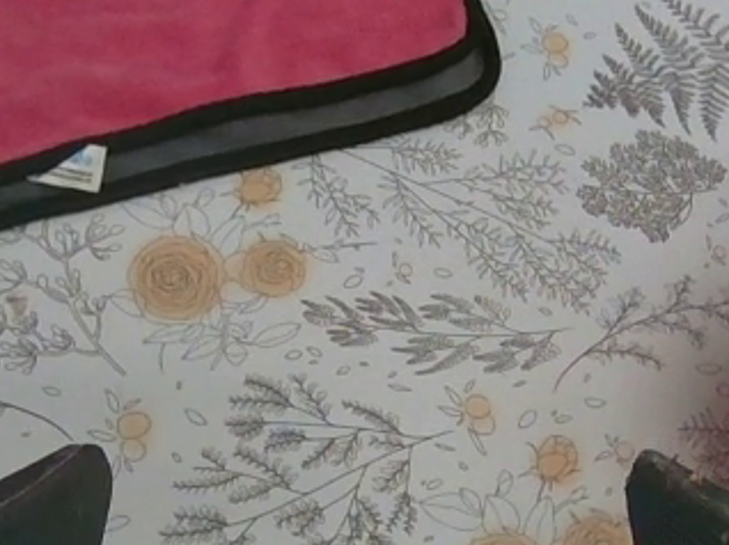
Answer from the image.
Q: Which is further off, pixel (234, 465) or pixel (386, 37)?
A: pixel (386, 37)
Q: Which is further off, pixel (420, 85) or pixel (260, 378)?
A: pixel (420, 85)
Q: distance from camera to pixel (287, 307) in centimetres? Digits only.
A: 37.9
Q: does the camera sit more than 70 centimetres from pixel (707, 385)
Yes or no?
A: no
